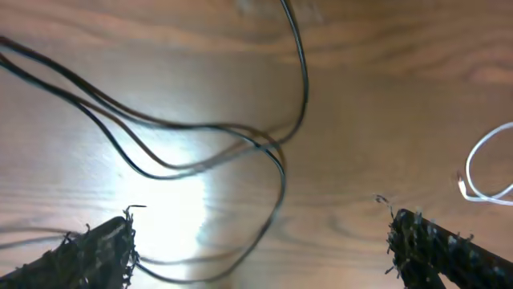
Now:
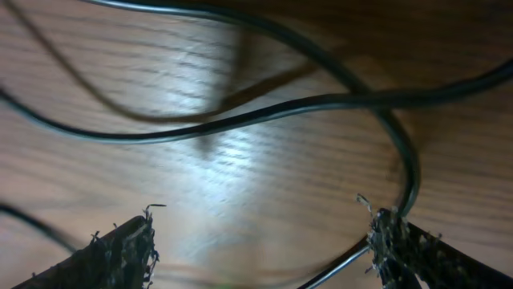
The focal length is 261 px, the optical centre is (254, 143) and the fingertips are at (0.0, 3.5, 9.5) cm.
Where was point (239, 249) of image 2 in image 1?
[211, 234]
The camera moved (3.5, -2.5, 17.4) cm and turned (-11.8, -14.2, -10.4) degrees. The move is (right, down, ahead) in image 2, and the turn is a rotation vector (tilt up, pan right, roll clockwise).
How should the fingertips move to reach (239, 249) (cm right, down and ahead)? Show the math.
Same point in image 1: (211, 234)
Lens distortion: small
With the camera's turn undone = (211, 234) rotated by (11.8, 14.2, 10.4) degrees = (266, 173)
Disparity in y = 173 - 249 = -76 px
Pixels from centre = 173 - 143 = 30 px
Depth = (focal length · move down - pixels from centre · move ahead) / disparity = (261 · (-2.5) - 30 · 17.4) / (-76) = (-652.5 - 522) / (-76) = -1174.5 / (-76) = 15.5 cm
Right of the camera = (x - centre x) · depth / focal length = (239 - 254) · 15.5 / 261 = -0.9 cm
Down from the camera = (y - centre y) · depth / focal length = (249 - 143) · 15.5 / 261 = 6.3 cm
From the fingertips = (right, down, depth) - fingertips = (-0.9, 6.3, 15.5) - (0.0, 3.5, 9.5) = (-0.9, 2.8, 6.0) cm
Would the fingertips close on that exact spot? no
